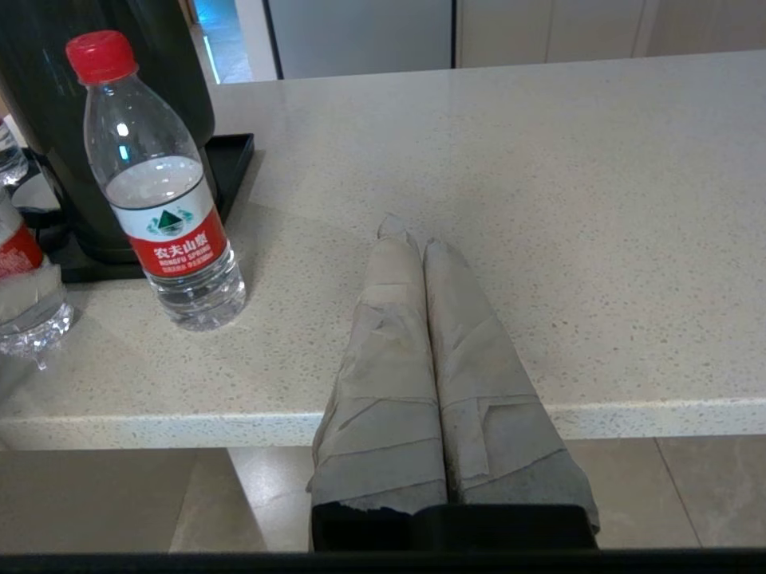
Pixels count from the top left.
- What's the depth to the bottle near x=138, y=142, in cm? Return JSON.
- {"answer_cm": 29.1}
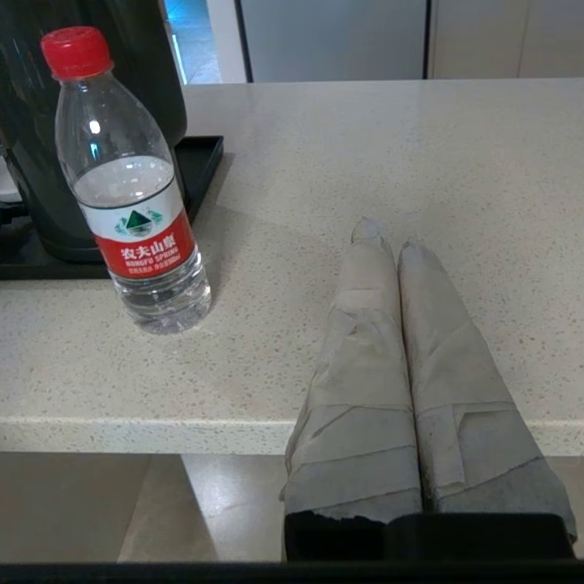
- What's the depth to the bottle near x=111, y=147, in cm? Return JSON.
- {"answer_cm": 29.2}
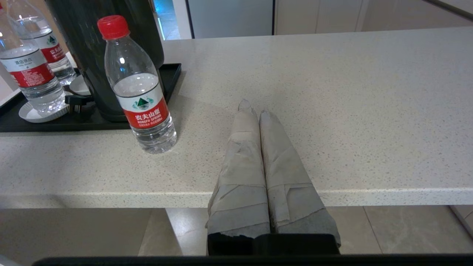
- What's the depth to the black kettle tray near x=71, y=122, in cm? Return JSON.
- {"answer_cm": 46.9}
